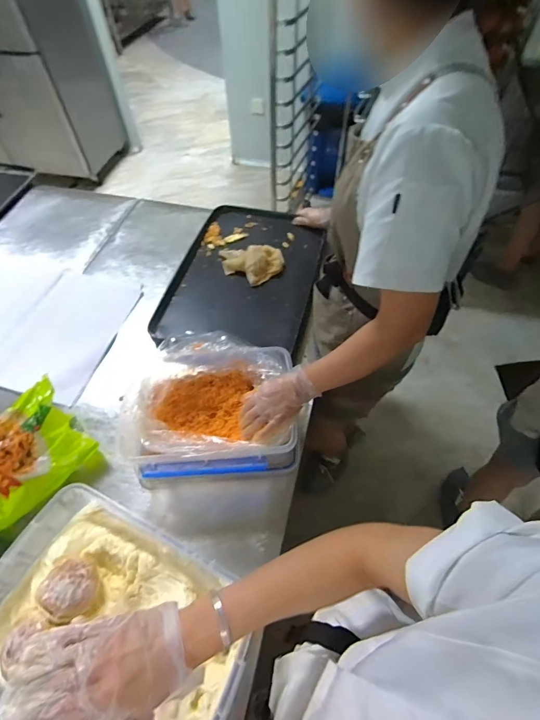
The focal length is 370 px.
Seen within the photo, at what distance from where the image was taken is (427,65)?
1.583ft

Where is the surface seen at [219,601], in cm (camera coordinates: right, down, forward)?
(-5.5, 26.6, 40.2)

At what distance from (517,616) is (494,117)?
56.4 cm

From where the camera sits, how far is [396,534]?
1.357 ft

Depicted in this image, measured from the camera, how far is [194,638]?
0.39m

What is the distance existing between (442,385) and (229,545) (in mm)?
1410

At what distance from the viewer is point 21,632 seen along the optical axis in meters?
0.54

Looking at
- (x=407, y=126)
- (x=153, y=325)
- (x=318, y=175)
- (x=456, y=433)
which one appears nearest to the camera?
(x=407, y=126)

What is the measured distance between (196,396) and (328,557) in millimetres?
501

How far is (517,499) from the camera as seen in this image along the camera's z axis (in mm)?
1174

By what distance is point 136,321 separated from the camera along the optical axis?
1.05 metres

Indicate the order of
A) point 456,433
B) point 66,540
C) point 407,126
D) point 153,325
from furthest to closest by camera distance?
point 456,433
point 153,325
point 66,540
point 407,126

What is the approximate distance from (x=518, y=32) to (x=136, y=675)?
164.8 centimetres

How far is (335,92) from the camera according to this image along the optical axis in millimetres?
1795

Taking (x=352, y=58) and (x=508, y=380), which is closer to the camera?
(x=508, y=380)

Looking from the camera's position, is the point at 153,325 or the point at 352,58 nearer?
the point at 153,325

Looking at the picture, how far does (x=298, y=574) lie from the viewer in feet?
1.39

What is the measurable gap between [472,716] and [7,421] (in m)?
0.86

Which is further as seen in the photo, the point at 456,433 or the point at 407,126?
the point at 456,433

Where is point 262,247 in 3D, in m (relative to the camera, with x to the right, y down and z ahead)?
(-0.022, -0.334, 1.085)

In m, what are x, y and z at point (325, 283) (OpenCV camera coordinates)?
(0.125, -0.173, 0.826)

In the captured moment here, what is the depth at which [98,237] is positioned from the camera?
4.009ft

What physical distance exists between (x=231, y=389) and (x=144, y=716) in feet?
1.85
